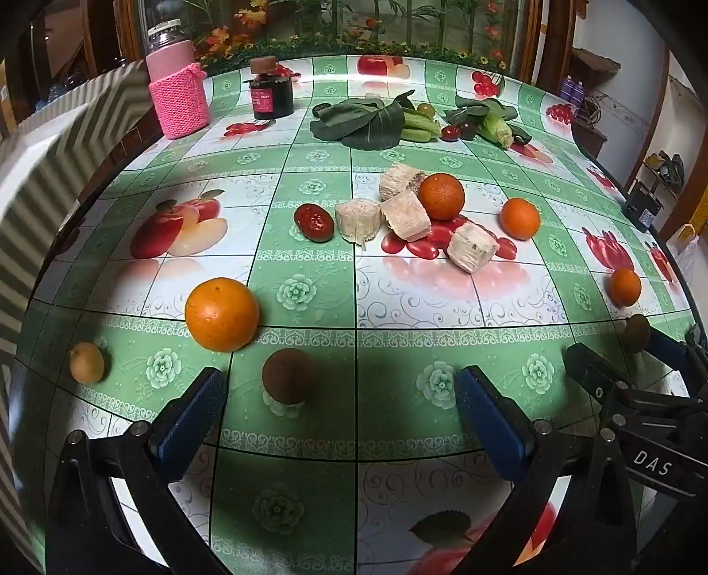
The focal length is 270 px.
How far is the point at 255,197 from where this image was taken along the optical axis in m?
0.190

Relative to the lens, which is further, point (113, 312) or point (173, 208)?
point (173, 208)

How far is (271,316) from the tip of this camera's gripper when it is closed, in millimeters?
41

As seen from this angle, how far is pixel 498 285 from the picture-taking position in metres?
0.143

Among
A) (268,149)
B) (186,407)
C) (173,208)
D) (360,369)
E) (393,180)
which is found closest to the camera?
(186,407)

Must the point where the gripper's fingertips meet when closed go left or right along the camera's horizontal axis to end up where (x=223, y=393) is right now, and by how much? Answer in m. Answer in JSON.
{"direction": "left", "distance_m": 0.050}

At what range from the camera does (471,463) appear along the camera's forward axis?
8.8cm

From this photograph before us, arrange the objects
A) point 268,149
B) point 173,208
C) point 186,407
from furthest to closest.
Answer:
point 268,149, point 173,208, point 186,407

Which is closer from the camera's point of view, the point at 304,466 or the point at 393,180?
the point at 304,466

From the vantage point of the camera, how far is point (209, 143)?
0.882ft

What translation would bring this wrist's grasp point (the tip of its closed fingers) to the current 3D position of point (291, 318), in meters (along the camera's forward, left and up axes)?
(0.001, 0.024, 0.021)

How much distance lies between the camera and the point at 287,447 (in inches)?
3.74

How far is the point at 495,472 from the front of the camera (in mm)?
84

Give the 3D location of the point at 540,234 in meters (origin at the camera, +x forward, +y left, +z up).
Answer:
(0.171, -0.158, 0.044)

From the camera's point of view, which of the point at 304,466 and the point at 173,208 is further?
the point at 173,208

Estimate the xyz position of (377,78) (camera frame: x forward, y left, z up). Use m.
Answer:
(0.363, -0.062, 0.364)

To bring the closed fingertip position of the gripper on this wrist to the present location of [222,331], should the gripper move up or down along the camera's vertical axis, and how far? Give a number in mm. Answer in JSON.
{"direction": "up", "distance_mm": 18}

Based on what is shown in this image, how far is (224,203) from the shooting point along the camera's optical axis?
18.9cm

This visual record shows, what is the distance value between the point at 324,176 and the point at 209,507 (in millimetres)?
227

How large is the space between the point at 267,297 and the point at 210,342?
0.042m

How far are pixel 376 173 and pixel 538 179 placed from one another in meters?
0.197

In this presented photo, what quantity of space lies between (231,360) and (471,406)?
0.107m

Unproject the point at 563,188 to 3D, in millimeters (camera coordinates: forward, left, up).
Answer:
(226, -263, 120)

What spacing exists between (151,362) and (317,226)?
11.9 centimetres

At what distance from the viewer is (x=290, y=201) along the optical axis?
186 mm

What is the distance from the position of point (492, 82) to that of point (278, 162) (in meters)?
0.443

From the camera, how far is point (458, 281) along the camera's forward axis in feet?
0.473
